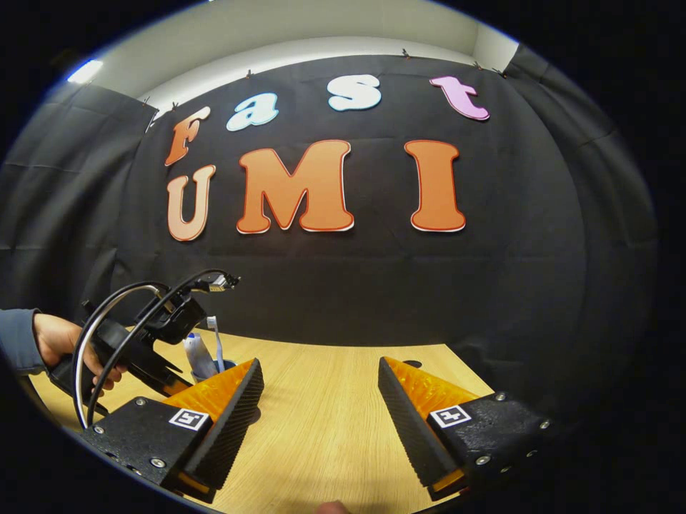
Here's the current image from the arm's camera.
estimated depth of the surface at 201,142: 0.670 m
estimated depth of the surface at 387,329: 0.572 m
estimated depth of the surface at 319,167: 0.568 m
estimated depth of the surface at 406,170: 0.521 m
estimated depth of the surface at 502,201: 0.468 m
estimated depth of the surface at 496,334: 0.499 m
